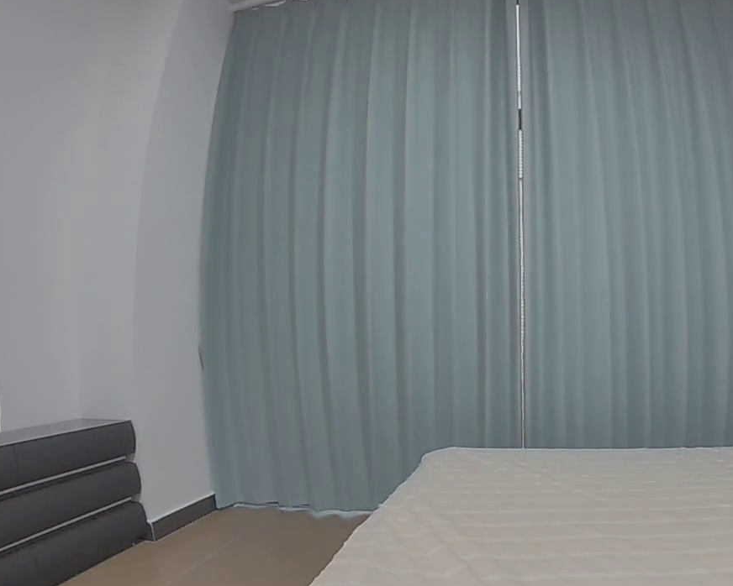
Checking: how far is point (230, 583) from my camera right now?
about 1.33 metres
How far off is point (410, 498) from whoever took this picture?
about 0.99 metres
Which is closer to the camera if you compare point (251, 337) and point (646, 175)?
point (646, 175)
